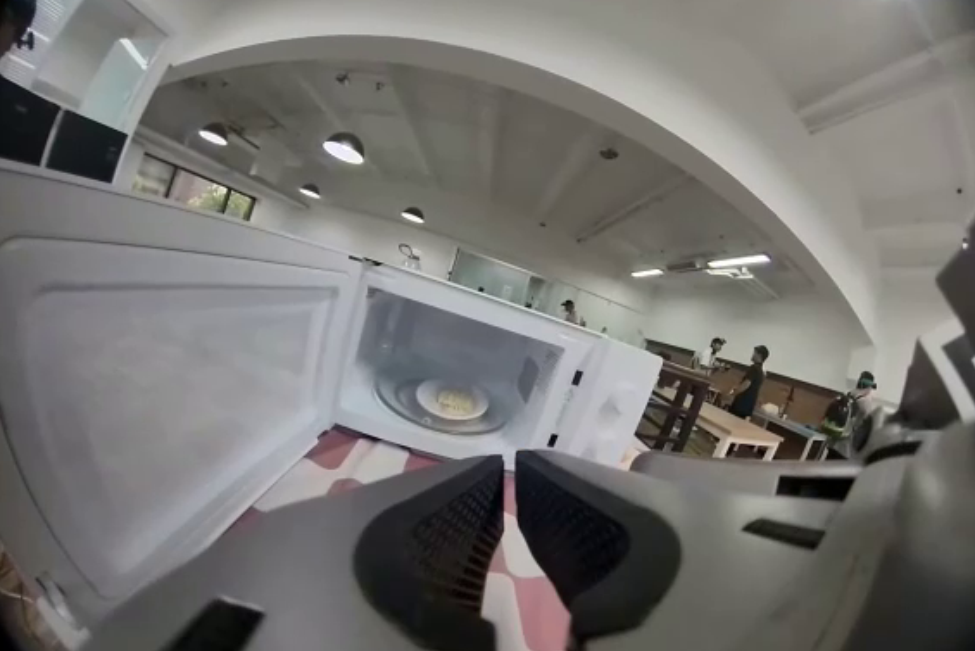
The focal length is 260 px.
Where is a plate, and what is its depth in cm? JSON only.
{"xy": [430, 392], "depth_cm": 43.8}
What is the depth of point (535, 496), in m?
0.091
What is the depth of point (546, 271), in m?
4.262
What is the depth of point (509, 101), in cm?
198.0
